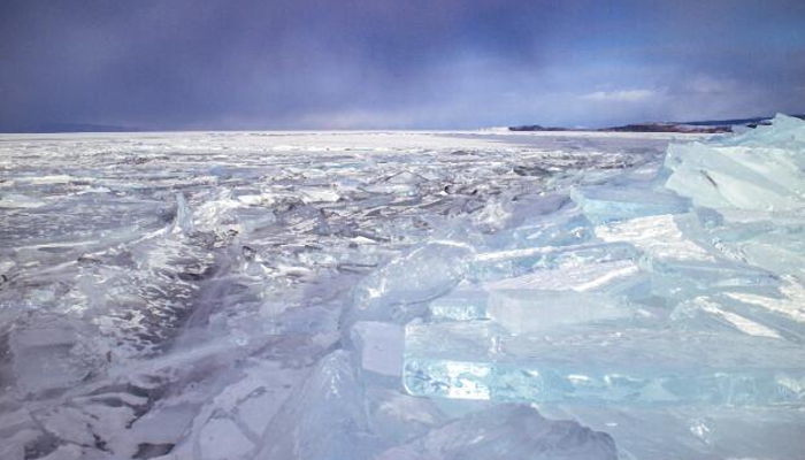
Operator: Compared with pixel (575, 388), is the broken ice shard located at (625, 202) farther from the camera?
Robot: Yes.
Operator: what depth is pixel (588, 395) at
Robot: 1.48 m.
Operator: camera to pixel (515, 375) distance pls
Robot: 1.52 m.
